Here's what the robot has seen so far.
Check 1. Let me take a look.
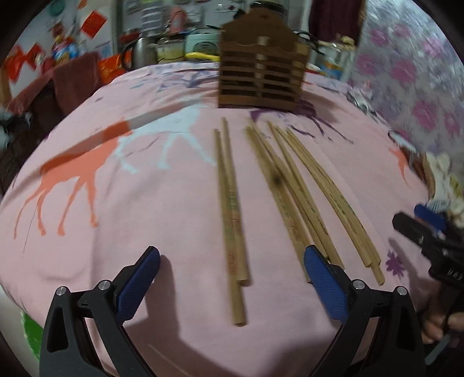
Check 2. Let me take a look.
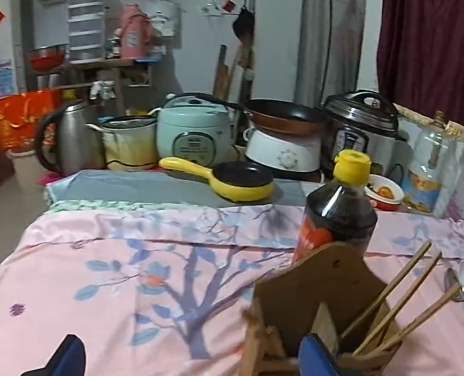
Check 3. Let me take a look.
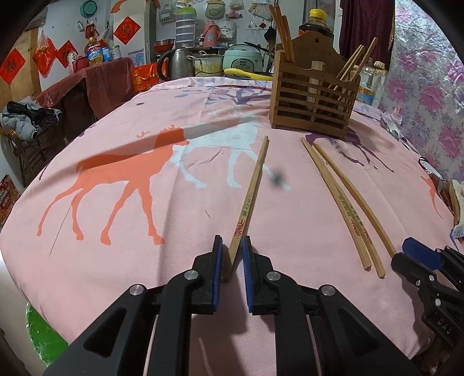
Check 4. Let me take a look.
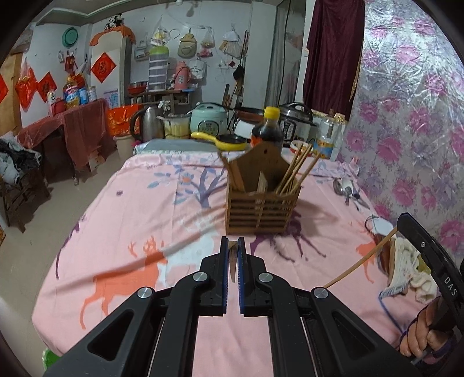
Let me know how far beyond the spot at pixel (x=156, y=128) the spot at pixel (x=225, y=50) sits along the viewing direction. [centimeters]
86.5
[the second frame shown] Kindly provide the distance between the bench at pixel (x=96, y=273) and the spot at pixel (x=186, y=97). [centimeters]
60.0
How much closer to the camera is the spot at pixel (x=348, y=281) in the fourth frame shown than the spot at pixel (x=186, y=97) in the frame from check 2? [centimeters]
62.0
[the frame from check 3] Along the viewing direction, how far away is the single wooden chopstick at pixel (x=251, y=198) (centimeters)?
16.2
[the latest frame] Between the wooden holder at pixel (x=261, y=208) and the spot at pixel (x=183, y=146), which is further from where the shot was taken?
spot at pixel (x=183, y=146)
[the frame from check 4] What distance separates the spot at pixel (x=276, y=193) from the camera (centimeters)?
35.0
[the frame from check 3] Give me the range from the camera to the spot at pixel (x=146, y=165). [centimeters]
19.2
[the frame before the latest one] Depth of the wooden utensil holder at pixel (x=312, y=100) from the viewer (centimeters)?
24.1
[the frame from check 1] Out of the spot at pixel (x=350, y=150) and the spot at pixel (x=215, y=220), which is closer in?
spot at pixel (x=215, y=220)
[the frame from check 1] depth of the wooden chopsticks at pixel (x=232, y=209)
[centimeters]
14.5
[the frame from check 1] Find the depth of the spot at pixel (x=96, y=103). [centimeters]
30.4
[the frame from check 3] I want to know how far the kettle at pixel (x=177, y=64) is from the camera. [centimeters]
74.0
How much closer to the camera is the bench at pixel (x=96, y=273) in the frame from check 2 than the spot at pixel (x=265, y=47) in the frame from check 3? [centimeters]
120.1
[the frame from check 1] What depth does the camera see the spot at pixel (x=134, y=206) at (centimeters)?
13.7
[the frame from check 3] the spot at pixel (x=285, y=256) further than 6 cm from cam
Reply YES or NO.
YES
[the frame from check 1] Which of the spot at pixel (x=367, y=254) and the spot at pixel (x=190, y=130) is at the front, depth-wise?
spot at pixel (x=367, y=254)
